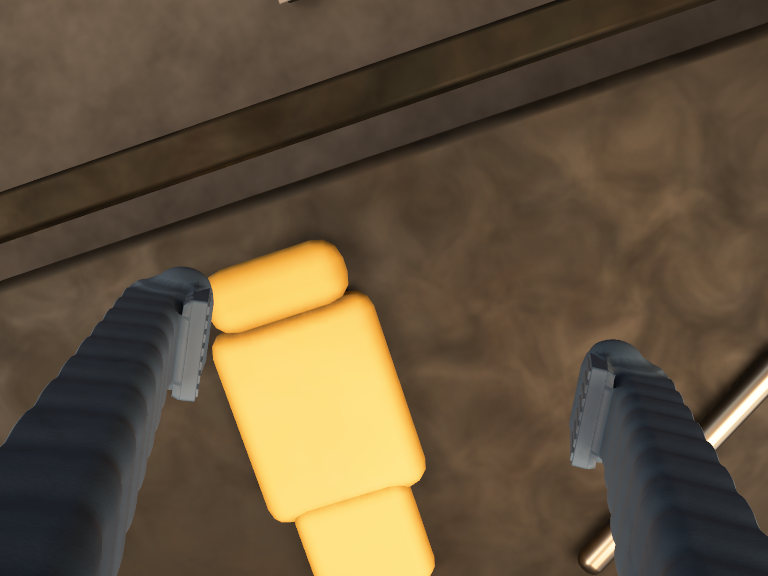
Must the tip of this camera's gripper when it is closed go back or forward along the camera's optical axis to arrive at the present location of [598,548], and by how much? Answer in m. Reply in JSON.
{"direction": "forward", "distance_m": 0.269}

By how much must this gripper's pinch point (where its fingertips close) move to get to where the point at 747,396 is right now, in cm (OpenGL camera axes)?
(27.0, -5.1, -24.8)

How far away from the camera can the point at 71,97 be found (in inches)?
52.99

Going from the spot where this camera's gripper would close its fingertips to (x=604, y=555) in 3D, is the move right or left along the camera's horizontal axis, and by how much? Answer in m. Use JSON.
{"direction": "right", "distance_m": 0.168}

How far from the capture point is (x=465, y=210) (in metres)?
0.557

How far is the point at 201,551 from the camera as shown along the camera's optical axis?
0.599m

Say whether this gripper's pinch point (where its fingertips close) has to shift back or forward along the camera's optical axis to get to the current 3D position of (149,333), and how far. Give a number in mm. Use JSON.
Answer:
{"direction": "back", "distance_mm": 88}

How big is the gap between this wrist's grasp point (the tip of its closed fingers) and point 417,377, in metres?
0.277

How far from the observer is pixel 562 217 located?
1.822 feet

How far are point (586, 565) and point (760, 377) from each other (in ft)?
0.644

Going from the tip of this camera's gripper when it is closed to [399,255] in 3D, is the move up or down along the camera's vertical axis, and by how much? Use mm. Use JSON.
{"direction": "up", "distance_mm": 55}

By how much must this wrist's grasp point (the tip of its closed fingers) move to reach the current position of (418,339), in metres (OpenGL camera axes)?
(0.023, -0.010, -0.269)

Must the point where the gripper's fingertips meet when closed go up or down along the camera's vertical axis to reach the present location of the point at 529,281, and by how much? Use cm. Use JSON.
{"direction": "up", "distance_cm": 3.5}

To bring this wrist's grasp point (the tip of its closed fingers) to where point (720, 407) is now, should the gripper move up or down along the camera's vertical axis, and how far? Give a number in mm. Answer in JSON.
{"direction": "down", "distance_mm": 61}

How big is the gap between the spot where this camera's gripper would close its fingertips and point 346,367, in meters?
0.243

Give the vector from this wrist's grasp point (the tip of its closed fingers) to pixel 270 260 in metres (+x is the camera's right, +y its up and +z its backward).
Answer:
(-0.086, 0.050, -0.228)

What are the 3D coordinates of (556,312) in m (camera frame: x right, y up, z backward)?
(0.134, -0.019, -0.565)

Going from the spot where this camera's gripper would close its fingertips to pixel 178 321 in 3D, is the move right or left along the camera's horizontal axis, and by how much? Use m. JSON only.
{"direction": "left", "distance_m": 0.076}
